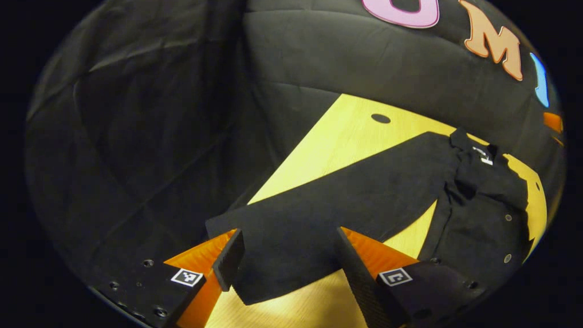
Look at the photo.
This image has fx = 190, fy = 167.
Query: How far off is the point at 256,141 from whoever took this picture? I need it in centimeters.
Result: 73.5
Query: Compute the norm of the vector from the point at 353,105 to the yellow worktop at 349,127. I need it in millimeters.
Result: 151
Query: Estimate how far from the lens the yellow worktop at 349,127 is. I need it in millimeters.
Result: 362
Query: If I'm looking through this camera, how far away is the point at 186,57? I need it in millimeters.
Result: 319
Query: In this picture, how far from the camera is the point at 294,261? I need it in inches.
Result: 6.2
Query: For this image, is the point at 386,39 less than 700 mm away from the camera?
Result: Yes.
